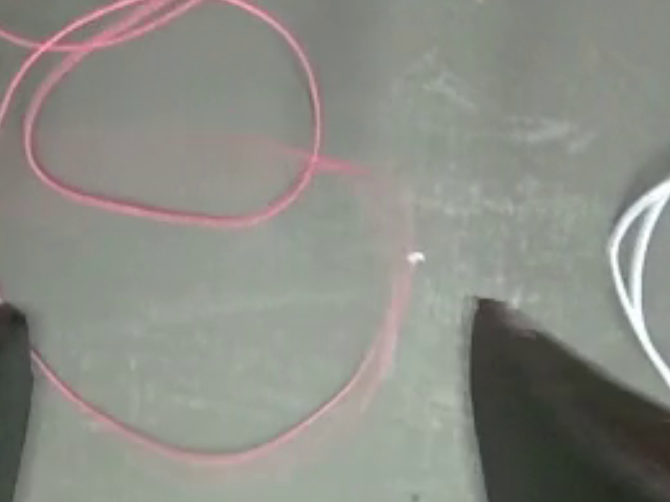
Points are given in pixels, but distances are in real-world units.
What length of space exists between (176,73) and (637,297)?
0.161 metres

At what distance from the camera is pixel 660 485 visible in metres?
0.085

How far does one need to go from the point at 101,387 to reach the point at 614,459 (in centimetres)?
22.9

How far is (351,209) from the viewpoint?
302 millimetres

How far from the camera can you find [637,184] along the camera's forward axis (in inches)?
12.54

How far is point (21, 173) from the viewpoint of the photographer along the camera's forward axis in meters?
0.279

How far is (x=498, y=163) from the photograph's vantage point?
0.308m

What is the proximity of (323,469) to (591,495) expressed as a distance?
229 millimetres

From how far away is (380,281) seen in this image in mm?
309

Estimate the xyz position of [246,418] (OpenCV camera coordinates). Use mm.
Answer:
(-28, 51, 311)

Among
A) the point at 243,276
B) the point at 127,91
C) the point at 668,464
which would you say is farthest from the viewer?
the point at 243,276

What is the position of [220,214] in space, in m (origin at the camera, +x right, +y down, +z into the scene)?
(-0.034, -0.011, 0.294)

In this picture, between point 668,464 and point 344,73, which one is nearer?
point 668,464

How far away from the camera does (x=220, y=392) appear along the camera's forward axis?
307 millimetres

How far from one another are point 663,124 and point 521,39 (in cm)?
5.3

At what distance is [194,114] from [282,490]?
12.1 cm

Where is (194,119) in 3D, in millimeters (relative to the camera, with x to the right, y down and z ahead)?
(-40, -38, 285)

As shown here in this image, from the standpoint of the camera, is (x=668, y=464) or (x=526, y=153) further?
(x=526, y=153)

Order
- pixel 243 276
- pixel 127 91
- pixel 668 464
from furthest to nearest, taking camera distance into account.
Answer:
pixel 243 276 > pixel 127 91 > pixel 668 464

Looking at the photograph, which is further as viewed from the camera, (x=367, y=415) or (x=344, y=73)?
(x=367, y=415)

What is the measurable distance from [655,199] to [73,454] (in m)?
0.195

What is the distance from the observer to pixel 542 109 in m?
0.306

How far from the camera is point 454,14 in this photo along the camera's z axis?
0.964ft
